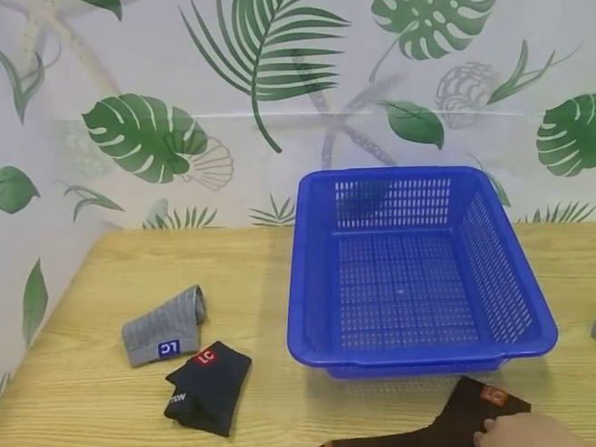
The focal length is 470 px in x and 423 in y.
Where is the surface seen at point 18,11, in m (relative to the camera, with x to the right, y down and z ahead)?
(-0.285, -0.244, 0.563)

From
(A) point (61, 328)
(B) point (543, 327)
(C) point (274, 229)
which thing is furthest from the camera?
(C) point (274, 229)

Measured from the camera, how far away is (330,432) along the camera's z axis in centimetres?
47.9

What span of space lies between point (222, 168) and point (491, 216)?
380 millimetres

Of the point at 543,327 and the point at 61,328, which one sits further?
the point at 61,328

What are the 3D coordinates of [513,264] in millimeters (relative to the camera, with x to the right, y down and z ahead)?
(248, 52, 512)

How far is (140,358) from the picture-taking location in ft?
1.90

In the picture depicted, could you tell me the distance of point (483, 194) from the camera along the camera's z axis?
61.8 centimetres

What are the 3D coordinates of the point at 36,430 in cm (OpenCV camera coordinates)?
(-27.1, 24.3, 53.9)

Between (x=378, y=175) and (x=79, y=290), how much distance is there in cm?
44.8

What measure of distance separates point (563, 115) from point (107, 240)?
27.26 inches

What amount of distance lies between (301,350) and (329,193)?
313 mm

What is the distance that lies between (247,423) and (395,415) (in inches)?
6.10

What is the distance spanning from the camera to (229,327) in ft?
2.00

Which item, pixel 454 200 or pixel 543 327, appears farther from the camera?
pixel 454 200

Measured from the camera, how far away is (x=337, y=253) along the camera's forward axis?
69.7cm

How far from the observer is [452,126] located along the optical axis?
2.057 feet

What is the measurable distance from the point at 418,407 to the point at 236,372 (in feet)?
0.67

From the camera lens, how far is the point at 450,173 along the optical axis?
66.2cm

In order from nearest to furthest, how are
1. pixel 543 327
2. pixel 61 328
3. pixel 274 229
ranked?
pixel 543 327 → pixel 61 328 → pixel 274 229

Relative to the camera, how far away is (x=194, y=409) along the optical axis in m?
0.49

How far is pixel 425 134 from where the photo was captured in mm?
641
